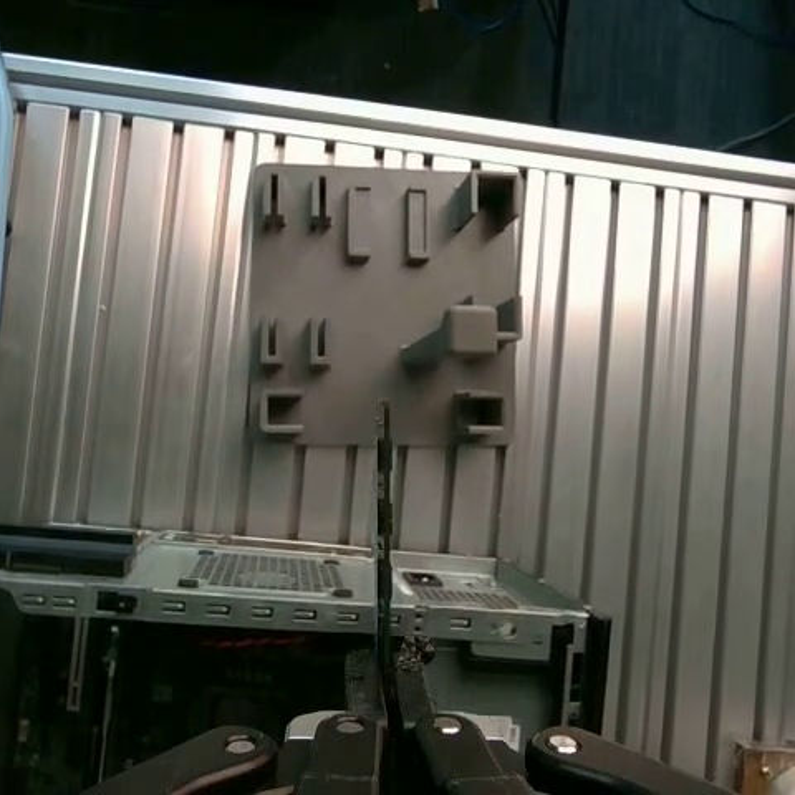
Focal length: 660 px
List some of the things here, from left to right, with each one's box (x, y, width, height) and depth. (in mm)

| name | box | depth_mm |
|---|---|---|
| gray plastic fixture plate | [248, 164, 275, 282] | 510 |
| round metal part | [434, 716, 28, 19] | 117 |
| round metal part | [547, 735, 33, 20] | 110 |

